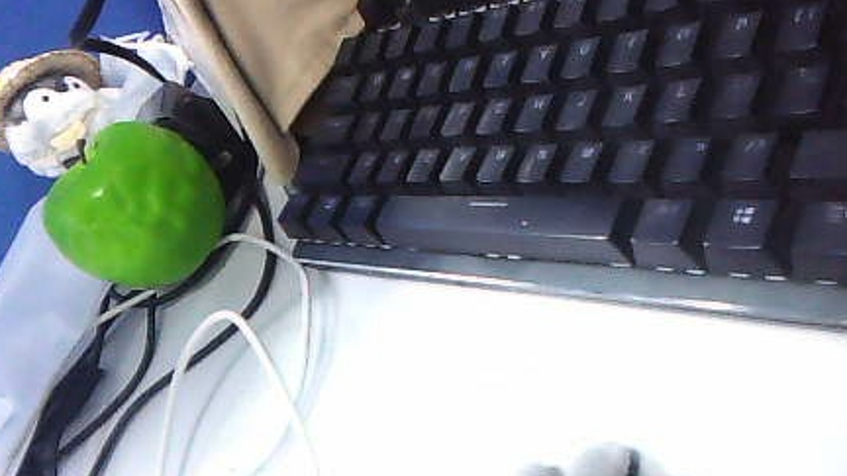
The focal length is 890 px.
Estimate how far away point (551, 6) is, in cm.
31.2
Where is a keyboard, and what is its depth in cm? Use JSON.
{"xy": [814, 106], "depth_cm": 22.4}
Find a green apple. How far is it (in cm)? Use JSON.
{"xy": [134, 214], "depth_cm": 41.2}
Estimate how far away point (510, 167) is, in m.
0.295
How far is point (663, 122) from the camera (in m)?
0.256
